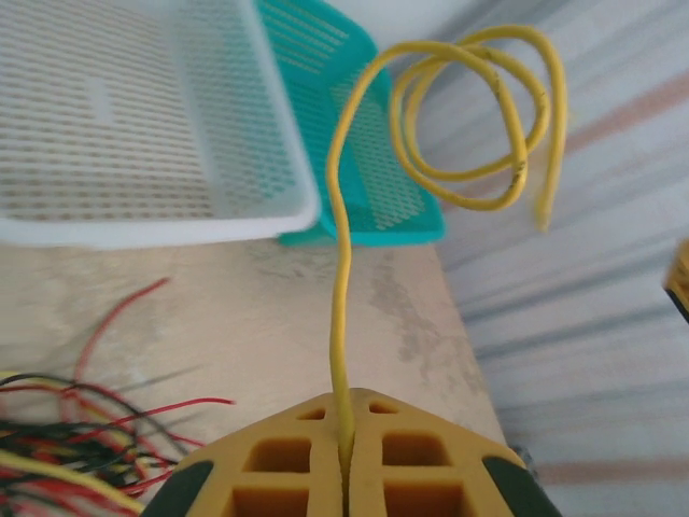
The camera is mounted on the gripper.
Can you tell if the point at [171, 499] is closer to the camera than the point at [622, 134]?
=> Yes.
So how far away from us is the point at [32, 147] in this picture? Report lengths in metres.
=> 0.325
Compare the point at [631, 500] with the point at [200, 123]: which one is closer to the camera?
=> point at [200, 123]
